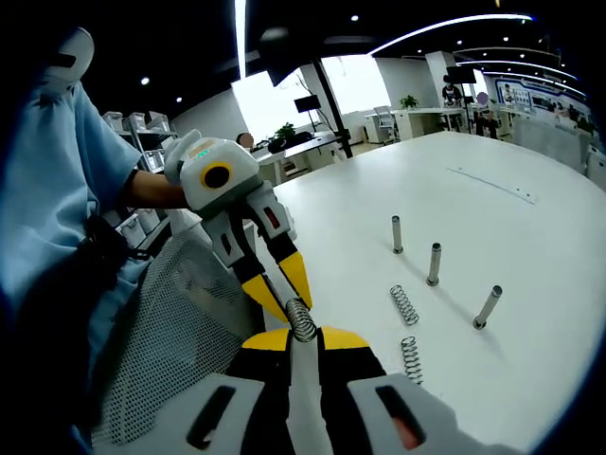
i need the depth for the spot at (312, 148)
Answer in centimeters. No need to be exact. 90cm
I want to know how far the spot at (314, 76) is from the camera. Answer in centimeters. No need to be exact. 349cm
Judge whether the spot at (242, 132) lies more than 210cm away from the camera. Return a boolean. True
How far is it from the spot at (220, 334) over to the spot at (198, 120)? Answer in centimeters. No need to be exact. 484cm
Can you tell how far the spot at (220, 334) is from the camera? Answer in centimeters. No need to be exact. 22cm
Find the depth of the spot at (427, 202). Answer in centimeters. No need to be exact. 36cm
